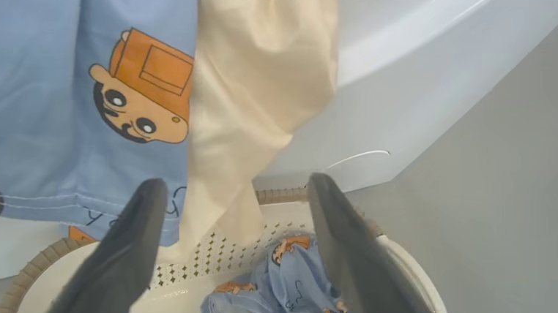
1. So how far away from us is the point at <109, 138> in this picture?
~15.1 centimeters
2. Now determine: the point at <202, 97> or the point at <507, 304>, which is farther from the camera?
the point at <507, 304>
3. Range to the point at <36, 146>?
~13.0 centimeters
